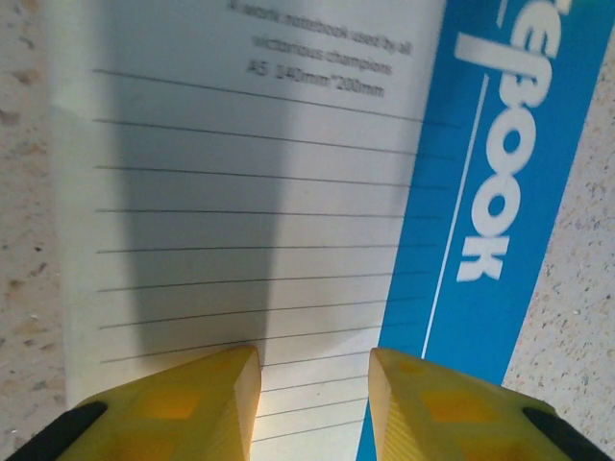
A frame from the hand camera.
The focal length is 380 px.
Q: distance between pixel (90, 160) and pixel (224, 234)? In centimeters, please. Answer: In the real scene, pixel (90, 160) and pixel (224, 234) are separated by 2.9 cm, point to point.
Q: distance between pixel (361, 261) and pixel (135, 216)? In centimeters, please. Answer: In the real scene, pixel (361, 261) and pixel (135, 216) are separated by 5.5 cm, point to point.
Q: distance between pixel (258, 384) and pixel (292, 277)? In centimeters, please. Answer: In the real scene, pixel (258, 384) and pixel (292, 277) are separated by 2.9 cm, point to point.
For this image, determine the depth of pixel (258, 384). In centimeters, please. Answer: Pixel (258, 384) has a depth from the camera of 9.5 cm.
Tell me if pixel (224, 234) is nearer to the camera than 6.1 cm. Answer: no
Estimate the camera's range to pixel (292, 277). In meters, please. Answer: Along the camera's viewing axis, pixel (292, 277) is 0.091 m out.
